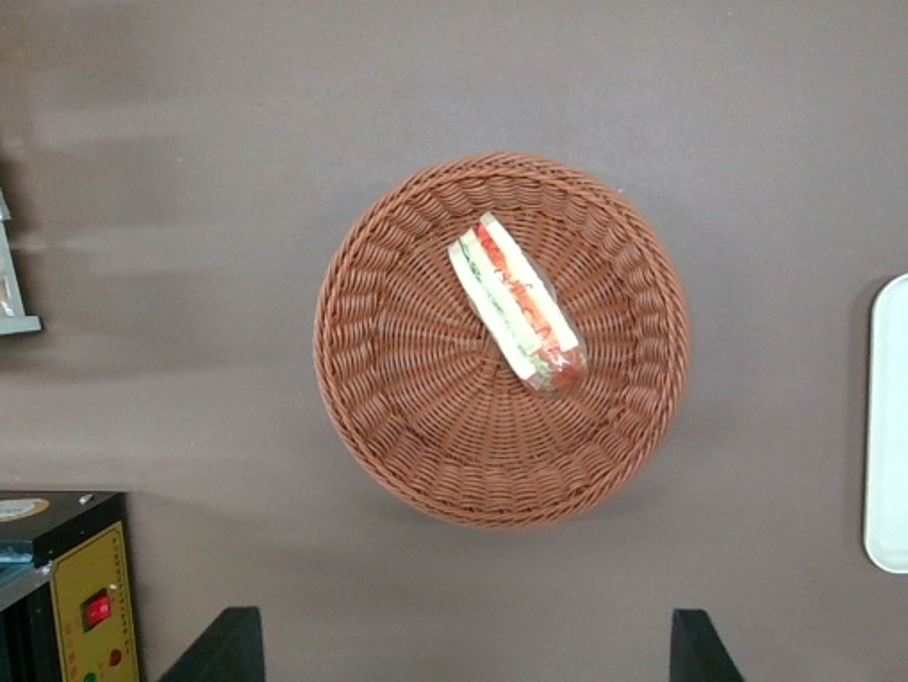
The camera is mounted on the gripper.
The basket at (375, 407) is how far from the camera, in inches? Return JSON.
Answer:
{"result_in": 22.9}
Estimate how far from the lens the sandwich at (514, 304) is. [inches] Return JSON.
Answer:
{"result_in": 19.1}
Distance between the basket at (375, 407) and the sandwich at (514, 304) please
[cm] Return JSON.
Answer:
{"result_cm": 17.0}
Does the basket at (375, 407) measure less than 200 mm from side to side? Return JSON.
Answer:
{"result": false}
